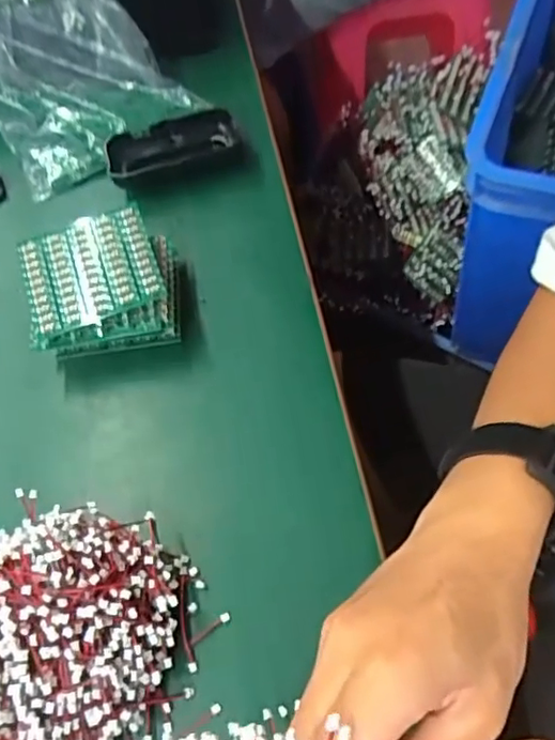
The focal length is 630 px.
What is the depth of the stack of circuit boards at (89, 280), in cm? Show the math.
Endpoints: (25, 292), (176, 270)
True size ≈ 10.6 cm
Apparent size = √((176 − 25)² + (292 − 270)²) = 153 px
Distance from the camera = focal length × true size / apparent size = 630 × 10.6 / 153 = 43.6 cm
